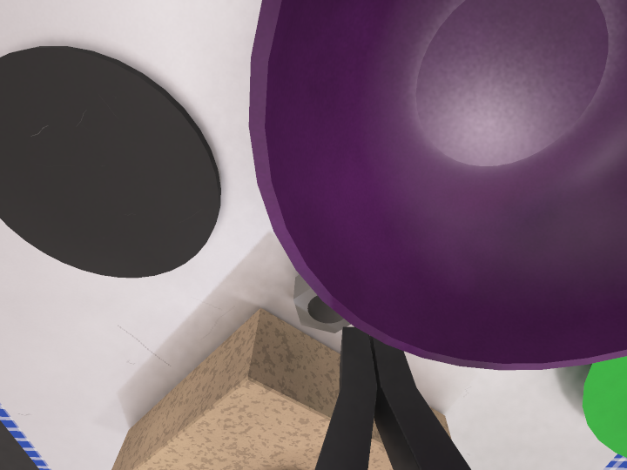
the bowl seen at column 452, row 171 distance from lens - 0.128 m
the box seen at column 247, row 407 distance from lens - 0.151 m
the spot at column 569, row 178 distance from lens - 0.125 m
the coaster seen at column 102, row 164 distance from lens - 0.130 m
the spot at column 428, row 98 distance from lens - 0.115 m
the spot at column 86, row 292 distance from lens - 0.169 m
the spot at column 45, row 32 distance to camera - 0.111 m
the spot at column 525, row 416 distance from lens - 0.215 m
